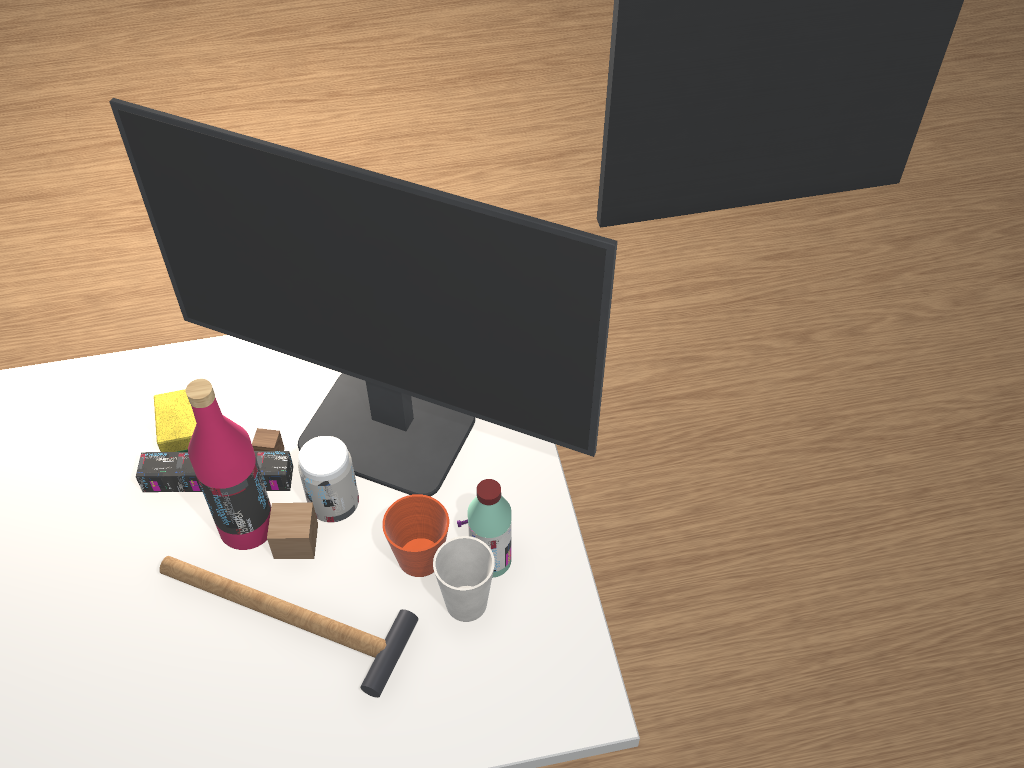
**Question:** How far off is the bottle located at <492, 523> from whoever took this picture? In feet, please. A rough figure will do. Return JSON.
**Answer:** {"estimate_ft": 5}

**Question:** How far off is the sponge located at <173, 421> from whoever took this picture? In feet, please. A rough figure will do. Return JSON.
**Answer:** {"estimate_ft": 5}

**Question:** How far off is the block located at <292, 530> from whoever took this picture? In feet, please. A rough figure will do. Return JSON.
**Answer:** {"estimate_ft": 5}

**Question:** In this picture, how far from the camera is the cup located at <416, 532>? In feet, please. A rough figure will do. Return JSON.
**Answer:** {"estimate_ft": 5}

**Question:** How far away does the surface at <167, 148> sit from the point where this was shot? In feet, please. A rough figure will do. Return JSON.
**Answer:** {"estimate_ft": 4}

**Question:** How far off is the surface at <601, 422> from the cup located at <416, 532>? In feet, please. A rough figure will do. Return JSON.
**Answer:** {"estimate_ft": 3}

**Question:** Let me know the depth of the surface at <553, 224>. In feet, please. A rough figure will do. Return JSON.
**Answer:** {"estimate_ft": 4}

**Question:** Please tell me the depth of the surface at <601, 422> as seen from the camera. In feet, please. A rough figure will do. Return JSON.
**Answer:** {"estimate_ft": 8}

